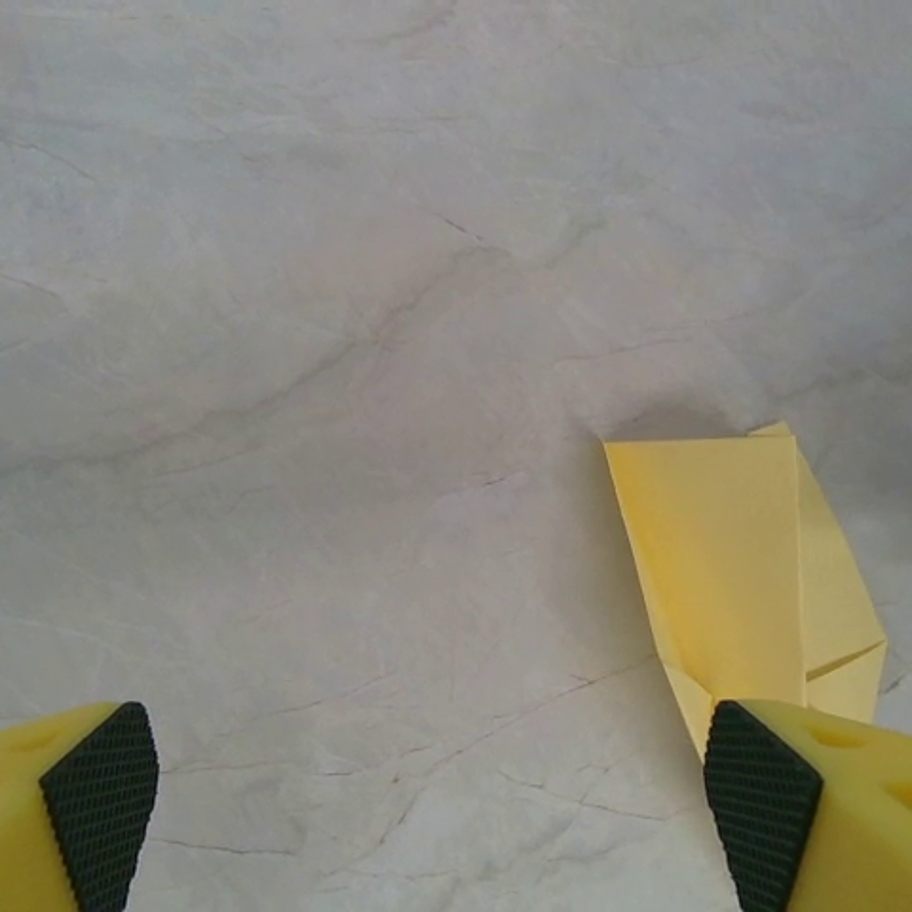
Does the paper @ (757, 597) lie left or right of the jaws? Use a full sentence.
Aligning the TCP with the paper @ (757, 597) requires a shift to the right.
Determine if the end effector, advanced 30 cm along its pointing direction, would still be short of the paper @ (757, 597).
nope
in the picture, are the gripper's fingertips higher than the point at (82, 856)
Yep.
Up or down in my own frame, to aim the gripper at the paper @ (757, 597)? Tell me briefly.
Move down.
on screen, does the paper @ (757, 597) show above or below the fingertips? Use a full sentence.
In the photo, the paper @ (757, 597) is above the fingertips.
